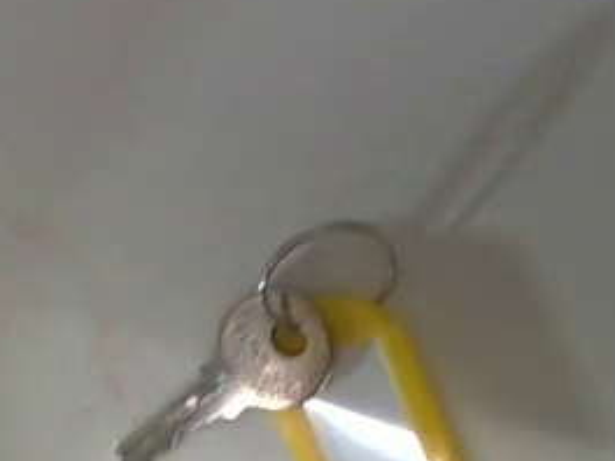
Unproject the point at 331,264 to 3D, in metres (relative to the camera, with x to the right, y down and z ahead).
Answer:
(0.003, 0.005, 0.123)

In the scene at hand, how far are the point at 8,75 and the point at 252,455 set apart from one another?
0.063 metres

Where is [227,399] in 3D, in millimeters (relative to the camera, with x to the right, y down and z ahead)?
(-11, 24, 129)

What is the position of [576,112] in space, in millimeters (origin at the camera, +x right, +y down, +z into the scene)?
(32, -14, 114)

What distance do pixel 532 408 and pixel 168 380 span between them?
0.050m

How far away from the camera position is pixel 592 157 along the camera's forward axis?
0.115 meters

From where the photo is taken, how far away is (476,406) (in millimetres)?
122

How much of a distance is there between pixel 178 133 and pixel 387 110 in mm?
28

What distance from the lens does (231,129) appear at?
0.123 metres

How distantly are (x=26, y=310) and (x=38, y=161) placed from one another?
2.2 centimetres

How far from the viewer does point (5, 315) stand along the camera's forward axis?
0.438 feet

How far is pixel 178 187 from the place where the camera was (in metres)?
0.125

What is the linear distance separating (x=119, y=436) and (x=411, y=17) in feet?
0.233

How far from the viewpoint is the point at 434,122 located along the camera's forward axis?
0.386 ft

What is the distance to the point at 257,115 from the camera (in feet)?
0.399

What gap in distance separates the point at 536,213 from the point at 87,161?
60 millimetres

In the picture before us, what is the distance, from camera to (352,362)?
12.4 centimetres

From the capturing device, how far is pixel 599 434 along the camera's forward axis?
0.392 ft
